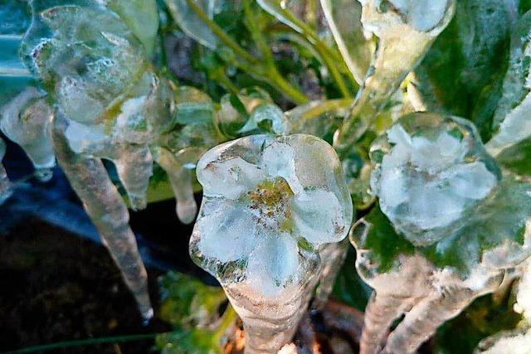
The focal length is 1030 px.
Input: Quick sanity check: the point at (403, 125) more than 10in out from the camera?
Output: No.
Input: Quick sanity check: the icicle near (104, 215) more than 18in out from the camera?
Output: No.
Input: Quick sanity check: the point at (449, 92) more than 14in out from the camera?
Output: No.
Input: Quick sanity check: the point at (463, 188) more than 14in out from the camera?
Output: No.
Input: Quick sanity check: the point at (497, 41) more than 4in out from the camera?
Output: Yes.
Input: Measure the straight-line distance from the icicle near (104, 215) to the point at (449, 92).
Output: About 7.2cm.
